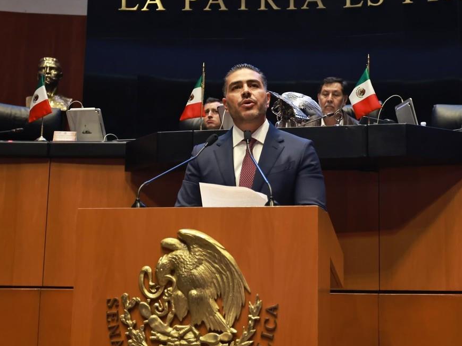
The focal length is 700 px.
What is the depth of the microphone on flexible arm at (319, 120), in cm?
421.9
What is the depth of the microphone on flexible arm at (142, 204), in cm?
263.9
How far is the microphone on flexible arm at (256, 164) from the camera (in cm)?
253.3
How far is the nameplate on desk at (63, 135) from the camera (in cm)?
403.9
